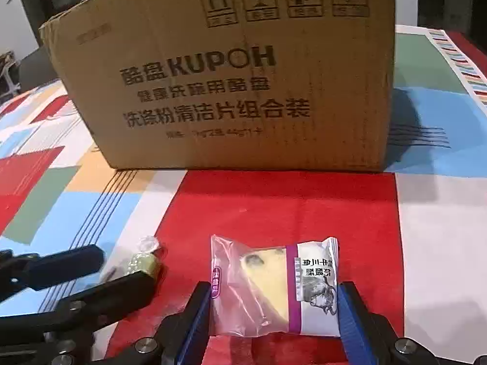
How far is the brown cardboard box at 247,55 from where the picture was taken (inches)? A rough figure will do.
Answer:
6 in
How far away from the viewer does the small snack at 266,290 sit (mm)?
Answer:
111 mm
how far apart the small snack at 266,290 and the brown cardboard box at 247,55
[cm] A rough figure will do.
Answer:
12 cm
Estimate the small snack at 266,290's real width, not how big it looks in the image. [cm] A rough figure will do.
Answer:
3 cm
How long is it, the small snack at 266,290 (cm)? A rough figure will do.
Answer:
5 cm
